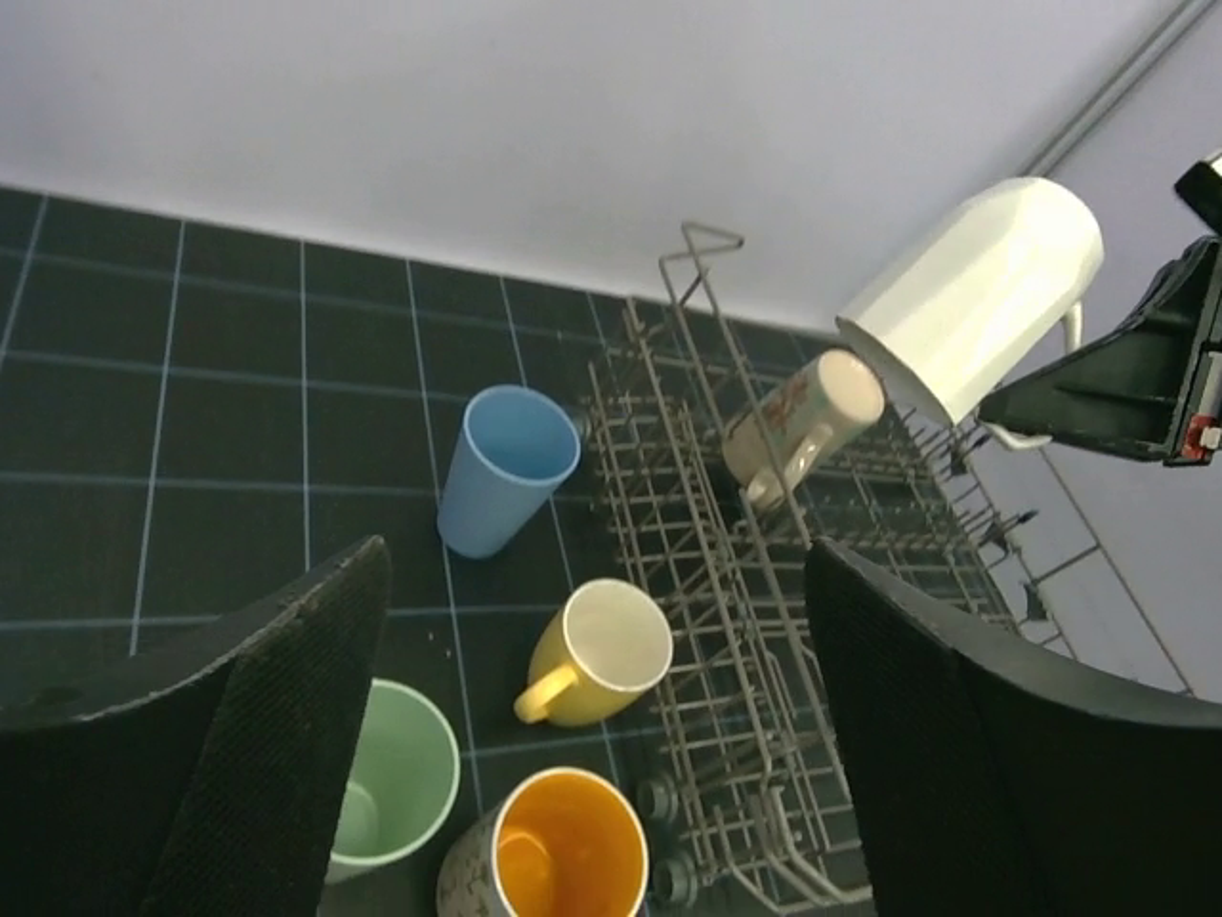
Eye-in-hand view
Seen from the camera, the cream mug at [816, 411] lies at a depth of 65 centimeters.
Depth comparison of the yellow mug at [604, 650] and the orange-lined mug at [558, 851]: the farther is the yellow mug.
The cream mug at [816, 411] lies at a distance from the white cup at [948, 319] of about 30 centimeters.
